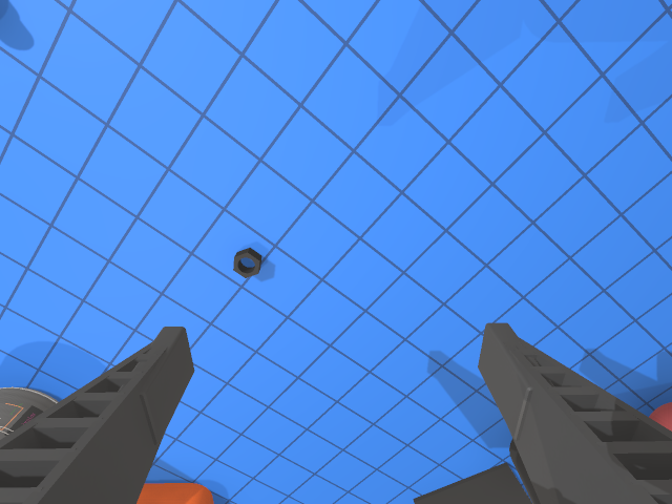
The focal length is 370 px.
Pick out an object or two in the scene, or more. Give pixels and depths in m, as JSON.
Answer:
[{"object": "nut", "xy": [246, 270], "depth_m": 0.241}]

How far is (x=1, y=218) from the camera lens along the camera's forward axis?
0.23m

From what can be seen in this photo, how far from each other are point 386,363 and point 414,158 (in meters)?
0.15

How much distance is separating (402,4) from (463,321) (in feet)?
0.65

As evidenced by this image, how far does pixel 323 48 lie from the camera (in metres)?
0.20

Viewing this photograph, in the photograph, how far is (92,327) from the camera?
263mm

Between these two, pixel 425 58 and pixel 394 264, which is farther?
pixel 394 264

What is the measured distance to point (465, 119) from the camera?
0.21m

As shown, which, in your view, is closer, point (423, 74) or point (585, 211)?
point (423, 74)

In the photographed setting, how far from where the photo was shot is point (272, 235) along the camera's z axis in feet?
0.78

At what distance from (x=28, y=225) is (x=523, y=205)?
1.012 feet

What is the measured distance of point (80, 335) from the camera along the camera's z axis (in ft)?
0.87

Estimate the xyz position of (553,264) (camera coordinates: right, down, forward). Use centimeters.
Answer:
(14.5, 0.8, 24.7)

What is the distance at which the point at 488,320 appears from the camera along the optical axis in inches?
10.40

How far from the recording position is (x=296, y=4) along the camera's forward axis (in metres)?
0.19

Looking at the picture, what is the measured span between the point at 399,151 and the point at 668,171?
16.3 centimetres

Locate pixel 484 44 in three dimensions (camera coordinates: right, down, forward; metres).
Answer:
(0.078, -0.109, 0.195)
